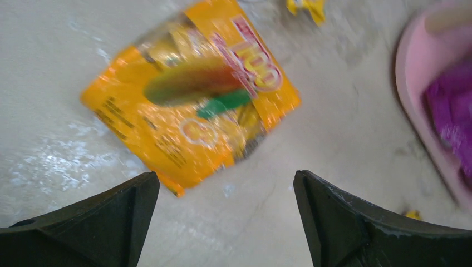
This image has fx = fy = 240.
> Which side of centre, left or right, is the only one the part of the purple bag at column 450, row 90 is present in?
right
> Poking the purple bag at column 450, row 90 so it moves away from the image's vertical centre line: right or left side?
left
